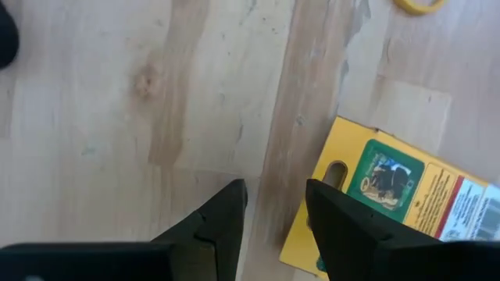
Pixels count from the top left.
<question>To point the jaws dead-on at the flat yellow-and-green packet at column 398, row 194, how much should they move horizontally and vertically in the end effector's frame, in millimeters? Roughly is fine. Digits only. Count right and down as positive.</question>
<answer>+52, +1</answer>
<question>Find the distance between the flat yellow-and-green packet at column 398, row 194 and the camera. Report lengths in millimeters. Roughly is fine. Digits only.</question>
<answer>106</answer>
